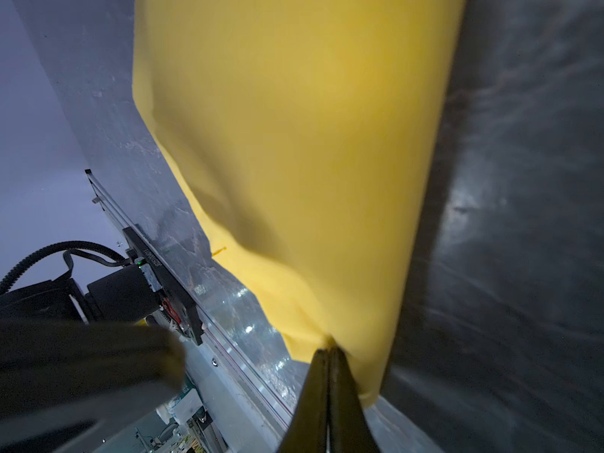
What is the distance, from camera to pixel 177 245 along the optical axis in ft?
0.738

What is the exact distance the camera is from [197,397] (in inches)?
23.83

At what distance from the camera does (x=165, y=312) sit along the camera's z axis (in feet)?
1.086

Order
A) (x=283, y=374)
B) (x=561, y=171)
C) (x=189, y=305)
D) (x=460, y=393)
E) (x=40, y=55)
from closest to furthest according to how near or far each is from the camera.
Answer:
(x=561, y=171) → (x=460, y=393) → (x=283, y=374) → (x=189, y=305) → (x=40, y=55)

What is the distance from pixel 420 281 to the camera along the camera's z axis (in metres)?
0.059

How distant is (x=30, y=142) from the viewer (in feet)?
1.532

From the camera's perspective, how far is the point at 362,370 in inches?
3.22

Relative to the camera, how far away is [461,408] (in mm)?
65

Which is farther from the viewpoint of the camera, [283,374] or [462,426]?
[283,374]

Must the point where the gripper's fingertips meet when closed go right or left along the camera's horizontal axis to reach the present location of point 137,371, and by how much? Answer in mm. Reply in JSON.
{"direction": "left", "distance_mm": 43}

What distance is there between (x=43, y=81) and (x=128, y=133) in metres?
0.382

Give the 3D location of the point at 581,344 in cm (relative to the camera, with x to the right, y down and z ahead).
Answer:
(4.8, 1.9, 4.0)

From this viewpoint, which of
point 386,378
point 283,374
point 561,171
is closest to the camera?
point 561,171

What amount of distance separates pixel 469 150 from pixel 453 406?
0.065 m

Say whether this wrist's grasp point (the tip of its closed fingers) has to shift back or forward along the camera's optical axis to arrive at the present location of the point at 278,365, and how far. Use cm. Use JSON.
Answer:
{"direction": "forward", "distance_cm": 6.4}

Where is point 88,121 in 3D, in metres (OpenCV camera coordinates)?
(-0.233, -0.109, 0.302)

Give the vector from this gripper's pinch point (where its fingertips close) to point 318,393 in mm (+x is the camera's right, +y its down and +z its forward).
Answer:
(-4, -5, -26)

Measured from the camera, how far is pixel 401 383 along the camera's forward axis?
3.12 inches

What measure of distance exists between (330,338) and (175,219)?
15.5cm

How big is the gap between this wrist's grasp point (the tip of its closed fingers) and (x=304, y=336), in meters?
0.012

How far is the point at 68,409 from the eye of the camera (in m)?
0.053

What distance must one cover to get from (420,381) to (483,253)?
0.046 meters

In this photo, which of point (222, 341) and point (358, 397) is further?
point (222, 341)

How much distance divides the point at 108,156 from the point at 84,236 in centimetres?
38.9

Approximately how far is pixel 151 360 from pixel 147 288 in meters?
0.293

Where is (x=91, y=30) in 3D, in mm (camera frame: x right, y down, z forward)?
(-128, -112, 165)

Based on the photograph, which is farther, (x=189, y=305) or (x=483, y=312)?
(x=189, y=305)
